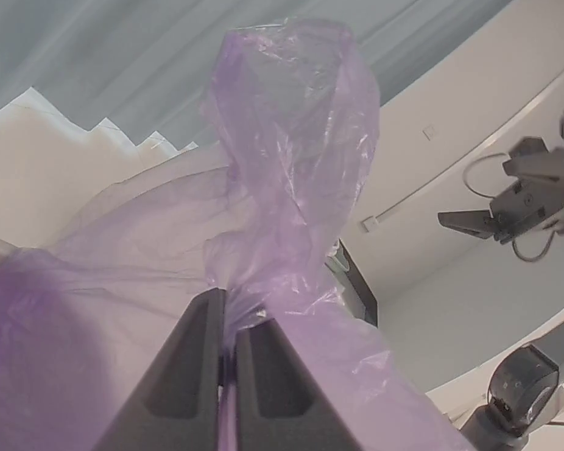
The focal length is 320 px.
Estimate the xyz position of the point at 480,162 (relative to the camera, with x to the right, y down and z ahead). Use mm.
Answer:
(1267, -321, 1855)

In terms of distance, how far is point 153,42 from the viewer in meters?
0.480

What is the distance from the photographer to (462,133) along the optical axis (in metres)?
1.832

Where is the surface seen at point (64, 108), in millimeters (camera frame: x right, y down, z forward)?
(-443, -219, 512)

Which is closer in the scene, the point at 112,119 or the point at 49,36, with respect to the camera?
the point at 49,36

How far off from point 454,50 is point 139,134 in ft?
6.208

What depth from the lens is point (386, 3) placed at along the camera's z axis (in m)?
0.776

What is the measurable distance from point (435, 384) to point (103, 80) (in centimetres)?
138.2

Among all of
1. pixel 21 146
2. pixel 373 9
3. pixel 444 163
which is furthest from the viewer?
pixel 444 163

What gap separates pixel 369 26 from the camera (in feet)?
2.778

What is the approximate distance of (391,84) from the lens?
1533 millimetres

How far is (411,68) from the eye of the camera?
4.772 ft

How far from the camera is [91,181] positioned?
601mm

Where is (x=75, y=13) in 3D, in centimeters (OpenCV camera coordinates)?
(-28.9, -28.8, 31.1)

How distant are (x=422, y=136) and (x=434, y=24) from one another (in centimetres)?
85.0

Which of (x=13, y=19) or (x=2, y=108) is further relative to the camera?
(x=2, y=108)

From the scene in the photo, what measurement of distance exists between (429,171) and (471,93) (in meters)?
0.561

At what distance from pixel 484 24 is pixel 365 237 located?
1.547 meters

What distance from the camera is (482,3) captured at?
1.222 metres

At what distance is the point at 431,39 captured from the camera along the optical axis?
1.231m

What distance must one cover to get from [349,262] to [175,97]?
1.695 metres

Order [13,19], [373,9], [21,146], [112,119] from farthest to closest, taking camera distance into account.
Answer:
[373,9] → [112,119] → [21,146] → [13,19]

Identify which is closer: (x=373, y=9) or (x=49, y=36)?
(x=49, y=36)
